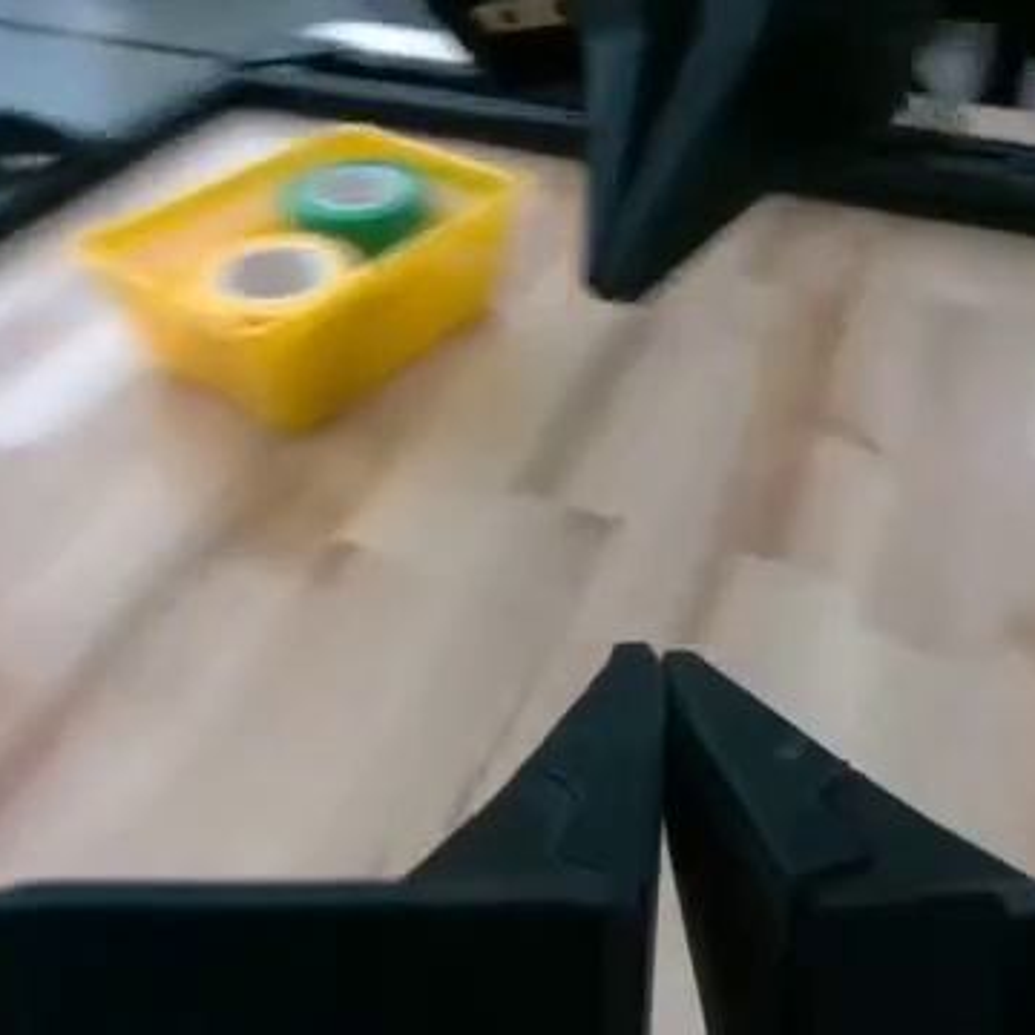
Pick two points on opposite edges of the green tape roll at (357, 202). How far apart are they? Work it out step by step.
True span ≈ 6.0 cm
Edge pixels: (286, 208), (426, 208)
Span in pixels = 426 - 286 = 140 px
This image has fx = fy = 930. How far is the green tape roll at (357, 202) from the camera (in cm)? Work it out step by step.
Distance = focal length * true span / span in pixels = 930 * 6.0 / 140 = 39.9 cm
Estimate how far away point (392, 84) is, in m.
0.59
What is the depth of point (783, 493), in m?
0.34
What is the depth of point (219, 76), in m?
0.60
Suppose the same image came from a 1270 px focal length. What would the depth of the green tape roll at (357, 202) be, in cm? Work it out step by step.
Distance = focal length * true span / span in pixels = 1270 * 6.0 / 140 = 54.4 cm
